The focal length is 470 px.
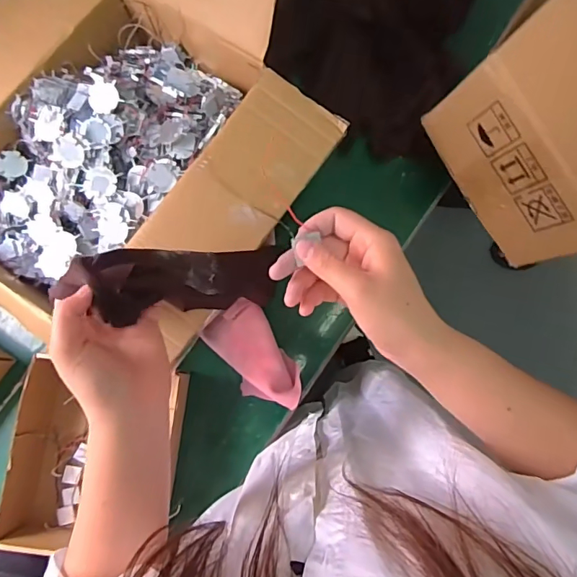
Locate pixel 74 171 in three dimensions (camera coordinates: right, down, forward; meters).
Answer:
(-0.238, -0.130, 0.527)

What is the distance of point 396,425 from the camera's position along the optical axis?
457 mm

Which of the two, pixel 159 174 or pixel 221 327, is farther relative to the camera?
pixel 221 327

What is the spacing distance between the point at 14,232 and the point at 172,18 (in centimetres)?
31.4

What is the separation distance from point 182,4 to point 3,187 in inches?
11.92

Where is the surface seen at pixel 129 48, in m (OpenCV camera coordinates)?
(-0.205, -0.309, 0.610)

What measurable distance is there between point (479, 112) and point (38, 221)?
0.505 m

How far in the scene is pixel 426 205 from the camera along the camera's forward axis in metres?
0.676

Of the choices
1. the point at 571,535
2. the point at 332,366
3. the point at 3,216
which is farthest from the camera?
the point at 332,366

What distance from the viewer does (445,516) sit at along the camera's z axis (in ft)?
0.805

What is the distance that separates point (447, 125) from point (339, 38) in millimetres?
204

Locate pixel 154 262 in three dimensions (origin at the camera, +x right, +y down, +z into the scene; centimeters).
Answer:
(-10.0, -2.0, 35.5)

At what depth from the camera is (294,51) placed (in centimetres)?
65.7

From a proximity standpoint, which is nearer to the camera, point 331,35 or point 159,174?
point 159,174

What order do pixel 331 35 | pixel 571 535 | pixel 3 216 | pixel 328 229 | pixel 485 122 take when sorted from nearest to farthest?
pixel 571 535 → pixel 328 229 → pixel 485 122 → pixel 3 216 → pixel 331 35

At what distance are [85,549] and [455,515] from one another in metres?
0.260

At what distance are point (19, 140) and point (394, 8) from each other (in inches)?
19.53

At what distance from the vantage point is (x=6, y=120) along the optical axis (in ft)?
1.799

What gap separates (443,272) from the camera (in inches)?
70.05

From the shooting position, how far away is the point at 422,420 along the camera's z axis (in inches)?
16.44

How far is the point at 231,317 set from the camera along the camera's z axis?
23.82 inches

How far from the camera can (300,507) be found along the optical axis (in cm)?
32.6

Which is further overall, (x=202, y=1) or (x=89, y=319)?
(x=202, y=1)
